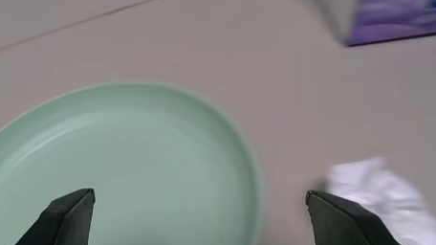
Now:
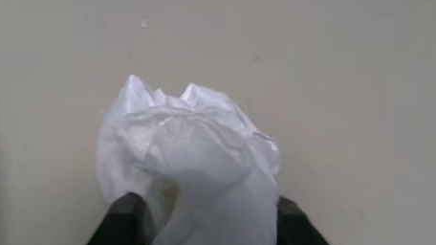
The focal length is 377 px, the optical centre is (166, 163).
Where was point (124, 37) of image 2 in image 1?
[344, 134]
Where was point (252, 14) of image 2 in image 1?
out of view
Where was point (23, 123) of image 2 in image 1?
[267, 173]
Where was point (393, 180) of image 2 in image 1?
out of view
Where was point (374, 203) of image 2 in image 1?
out of view
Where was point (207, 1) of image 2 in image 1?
[410, 124]
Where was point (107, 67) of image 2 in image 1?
[330, 152]
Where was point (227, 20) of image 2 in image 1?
[424, 142]
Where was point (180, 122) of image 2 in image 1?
[409, 208]
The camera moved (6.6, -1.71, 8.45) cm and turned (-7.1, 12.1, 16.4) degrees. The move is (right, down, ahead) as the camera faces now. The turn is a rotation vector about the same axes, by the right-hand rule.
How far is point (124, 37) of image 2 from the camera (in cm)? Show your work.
In image 1: (344, 134)
Lens distortion: small
Corrected for the turn = (344, 134) rotated by (7.1, -12.1, -16.4) degrees = (237, 54)
Parallax in x = 237 - 124 = 113 px
Pixels from centre = 237 - 166 = 71 px
Depth = (focal length * move right - pixels from centre * move ahead) / parallax = (377 * 6.6 - 71 * 8.45) / 113 = (2488.2 - 599.95) / 113 = 1888.25 / 113 = 16.7 cm
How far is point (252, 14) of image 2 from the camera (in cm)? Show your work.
In image 1: out of view, so can't triangulate
Depth ~ 15.9 cm
